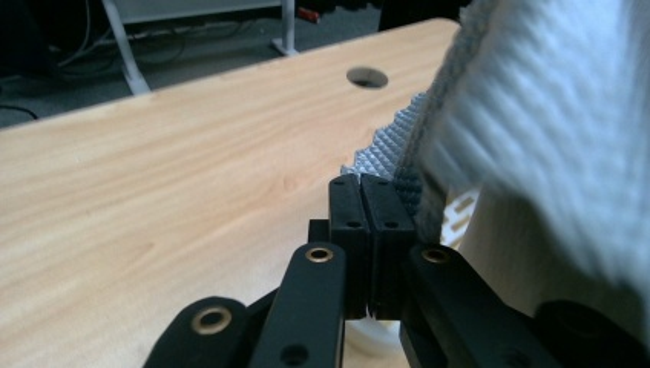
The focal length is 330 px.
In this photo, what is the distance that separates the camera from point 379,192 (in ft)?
0.324

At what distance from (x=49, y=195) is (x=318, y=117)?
223mm

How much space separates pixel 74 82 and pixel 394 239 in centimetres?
171.6

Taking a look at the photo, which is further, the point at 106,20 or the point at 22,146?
the point at 106,20

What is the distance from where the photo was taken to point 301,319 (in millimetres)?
53

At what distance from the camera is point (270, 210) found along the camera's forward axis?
0.244 metres

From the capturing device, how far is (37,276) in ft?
0.640

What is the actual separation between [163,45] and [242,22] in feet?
1.575

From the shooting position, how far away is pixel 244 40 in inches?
68.78

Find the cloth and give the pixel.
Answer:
(537, 115)

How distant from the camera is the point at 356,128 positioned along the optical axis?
32.1cm

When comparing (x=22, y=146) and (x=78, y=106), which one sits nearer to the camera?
(x=22, y=146)

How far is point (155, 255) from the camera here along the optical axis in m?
0.211

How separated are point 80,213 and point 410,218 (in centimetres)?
23.8

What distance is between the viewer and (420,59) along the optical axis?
434mm

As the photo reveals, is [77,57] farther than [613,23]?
Yes

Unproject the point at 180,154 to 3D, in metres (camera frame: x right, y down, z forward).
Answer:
(-0.120, -0.025, 0.275)

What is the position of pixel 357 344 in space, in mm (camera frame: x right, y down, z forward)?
(18, 87, 181)
